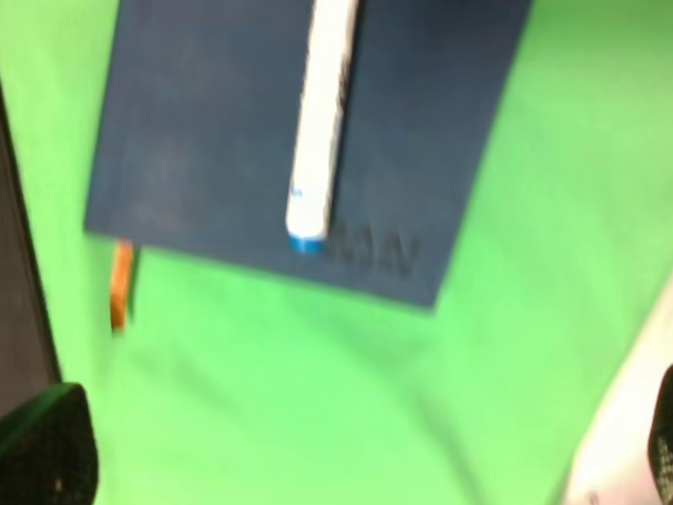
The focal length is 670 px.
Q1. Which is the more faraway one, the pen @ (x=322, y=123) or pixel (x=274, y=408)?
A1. pixel (x=274, y=408)

